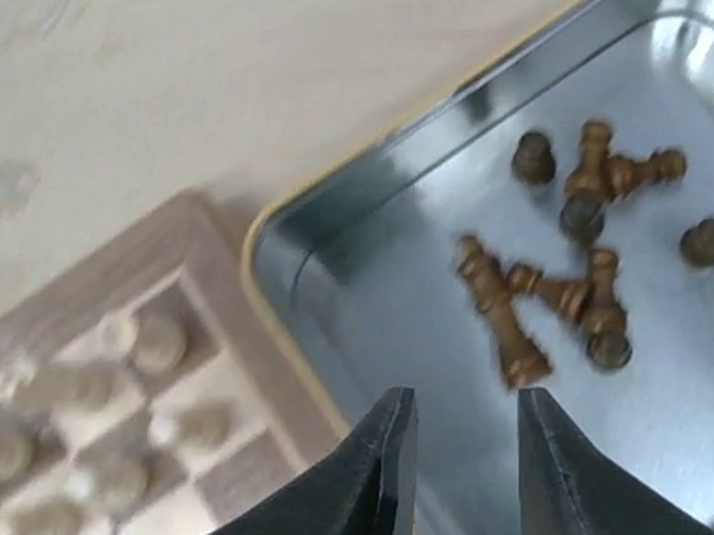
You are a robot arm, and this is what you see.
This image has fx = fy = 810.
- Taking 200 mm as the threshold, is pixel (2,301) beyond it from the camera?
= yes
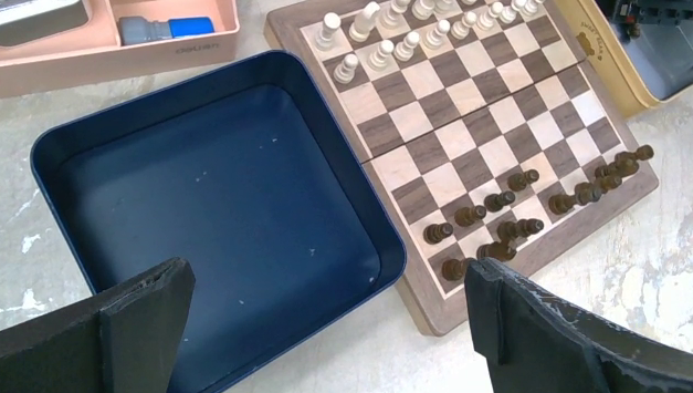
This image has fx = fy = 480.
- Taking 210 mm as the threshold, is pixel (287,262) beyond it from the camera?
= yes
